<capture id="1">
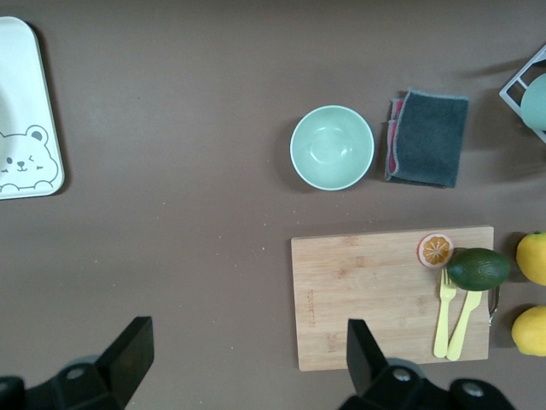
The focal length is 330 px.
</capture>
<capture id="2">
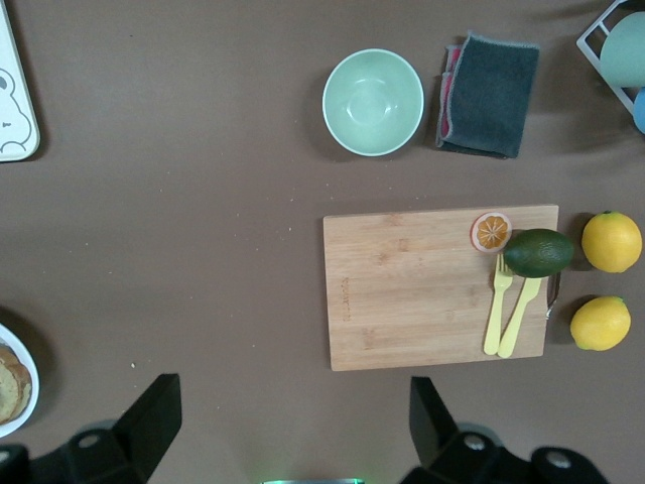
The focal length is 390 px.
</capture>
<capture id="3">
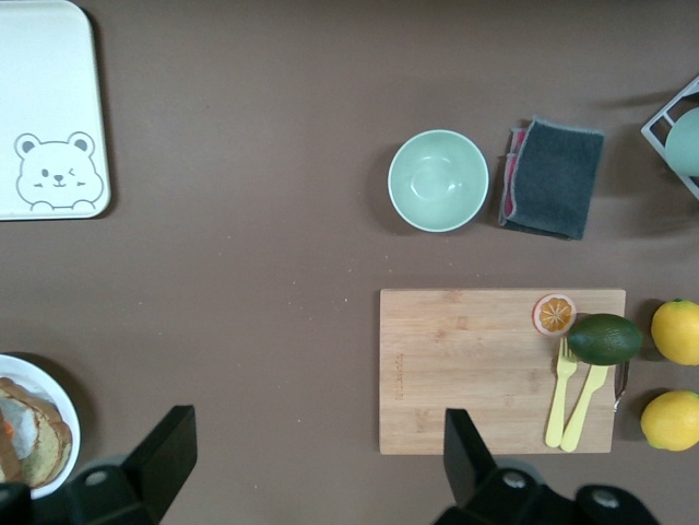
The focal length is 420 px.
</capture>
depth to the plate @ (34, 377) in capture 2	56.0 cm
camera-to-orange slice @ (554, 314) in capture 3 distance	56.4 cm
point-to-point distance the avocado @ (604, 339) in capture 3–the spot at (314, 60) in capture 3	50.2 cm
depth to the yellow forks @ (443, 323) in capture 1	55.5 cm
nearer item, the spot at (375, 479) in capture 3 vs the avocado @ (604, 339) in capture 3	The avocado @ (604, 339) in capture 3
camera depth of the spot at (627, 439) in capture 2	66.5 cm
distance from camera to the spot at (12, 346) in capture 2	55.2 cm
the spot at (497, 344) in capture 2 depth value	58.6 cm
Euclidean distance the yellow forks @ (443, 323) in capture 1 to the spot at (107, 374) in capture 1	57.7 cm
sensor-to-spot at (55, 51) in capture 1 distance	50.7 cm
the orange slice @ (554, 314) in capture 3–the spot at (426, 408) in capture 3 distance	21.6 cm
